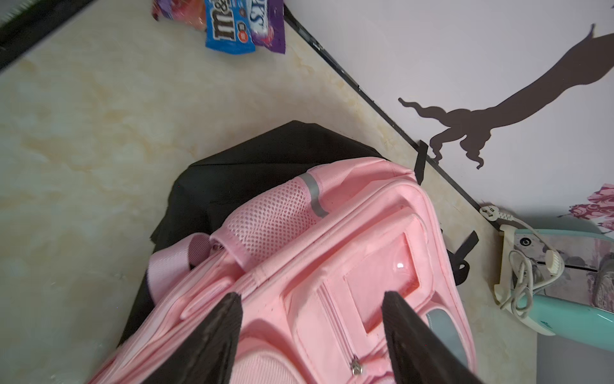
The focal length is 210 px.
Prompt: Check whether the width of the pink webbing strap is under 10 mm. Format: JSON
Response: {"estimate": false}

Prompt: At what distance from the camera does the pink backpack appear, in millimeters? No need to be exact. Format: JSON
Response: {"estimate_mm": 176}

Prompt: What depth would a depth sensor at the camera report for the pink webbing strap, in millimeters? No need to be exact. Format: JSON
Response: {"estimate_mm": 155}

